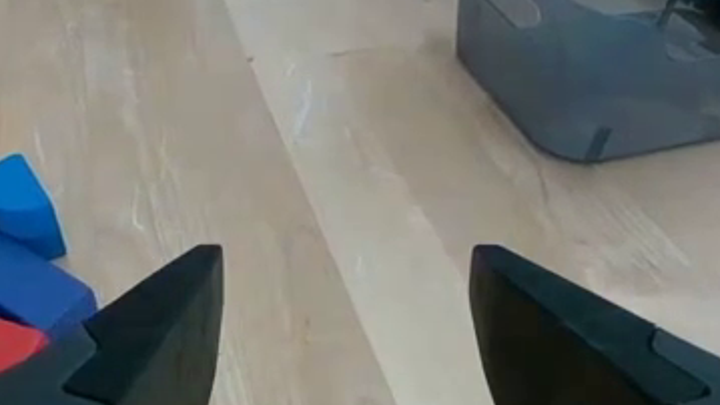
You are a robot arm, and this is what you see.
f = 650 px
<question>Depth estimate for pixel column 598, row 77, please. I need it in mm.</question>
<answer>The depth is 288 mm.</answer>
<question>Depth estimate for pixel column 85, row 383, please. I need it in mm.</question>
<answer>The depth is 60 mm.</answer>
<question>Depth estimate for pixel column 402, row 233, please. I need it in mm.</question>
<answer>The depth is 287 mm.</answer>
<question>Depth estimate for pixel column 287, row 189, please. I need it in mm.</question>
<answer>The depth is 301 mm.</answer>
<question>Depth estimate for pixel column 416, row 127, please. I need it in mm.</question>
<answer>The depth is 342 mm.</answer>
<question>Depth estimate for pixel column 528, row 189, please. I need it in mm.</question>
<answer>The depth is 314 mm.</answer>
